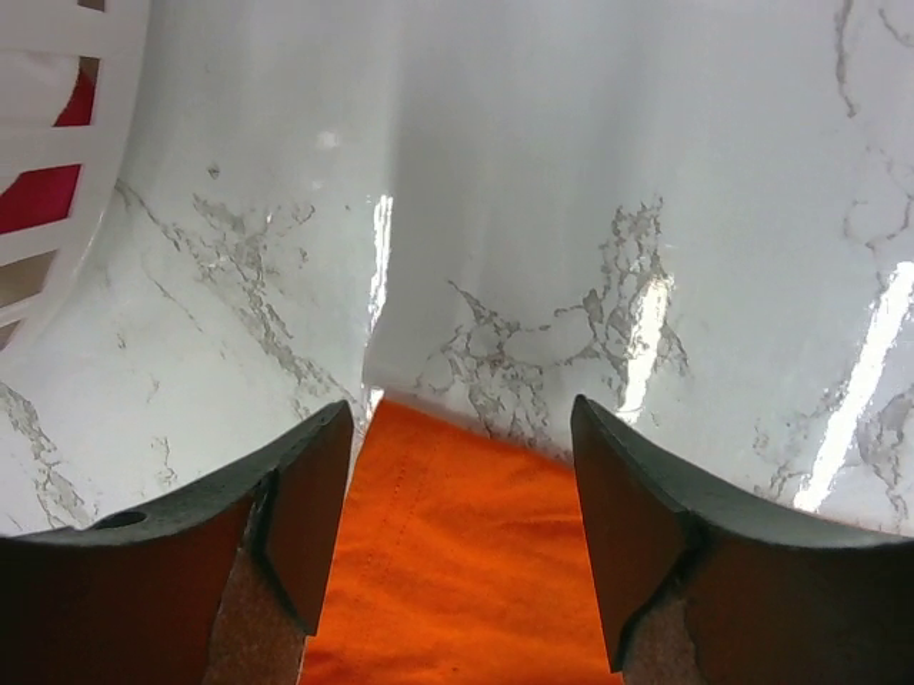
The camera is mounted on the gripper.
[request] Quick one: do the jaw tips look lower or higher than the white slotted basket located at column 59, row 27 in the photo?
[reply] Lower
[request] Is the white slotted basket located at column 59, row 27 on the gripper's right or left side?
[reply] Left
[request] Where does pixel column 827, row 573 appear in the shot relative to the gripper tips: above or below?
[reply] Below
